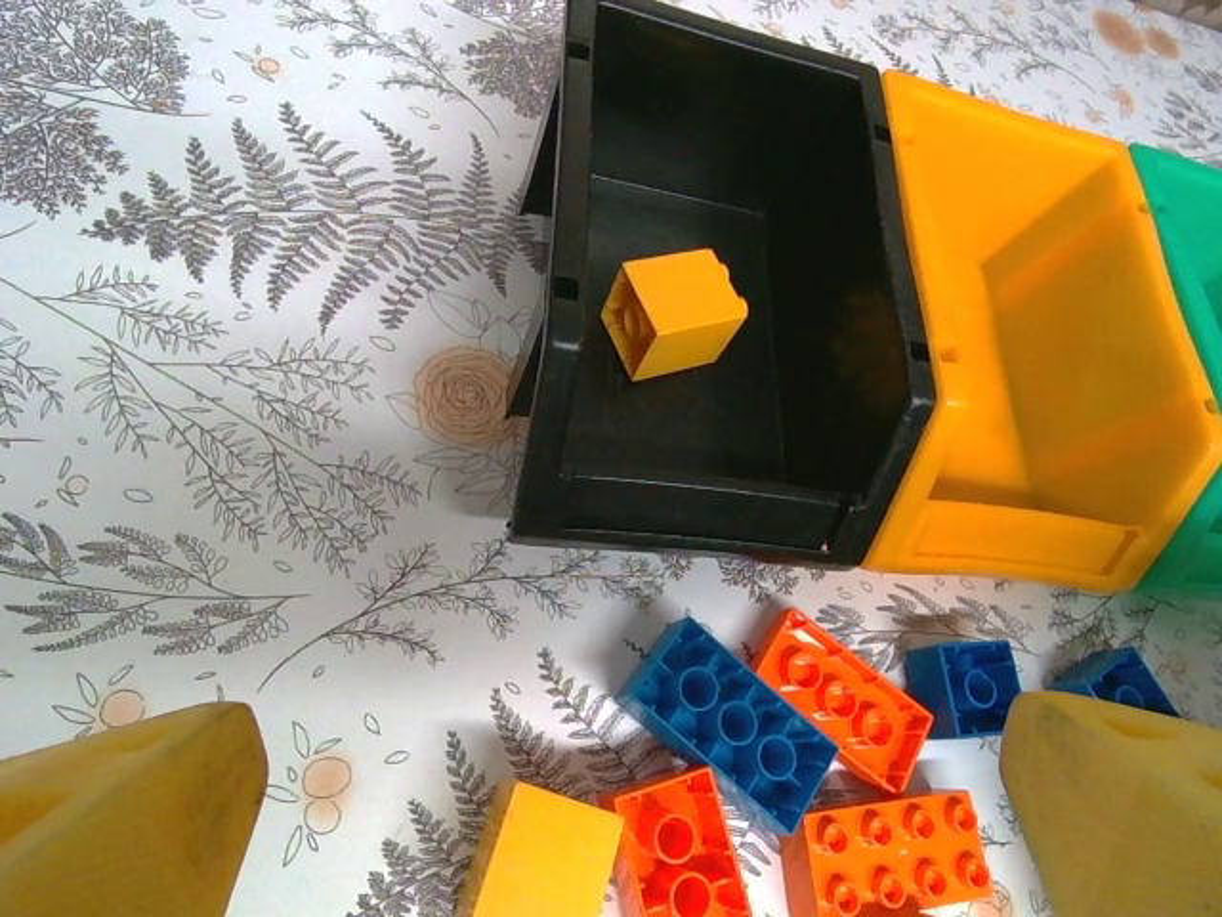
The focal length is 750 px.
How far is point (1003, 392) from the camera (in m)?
0.341
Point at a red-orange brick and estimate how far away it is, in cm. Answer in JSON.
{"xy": [676, 856], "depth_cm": 21.0}
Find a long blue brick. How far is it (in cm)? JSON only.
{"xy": [736, 717], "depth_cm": 23.4}
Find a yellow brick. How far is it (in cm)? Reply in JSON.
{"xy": [545, 851], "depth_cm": 19.1}
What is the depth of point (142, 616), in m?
0.211
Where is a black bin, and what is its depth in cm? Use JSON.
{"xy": [764, 191], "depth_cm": 32.3}
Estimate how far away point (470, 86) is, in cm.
31.7
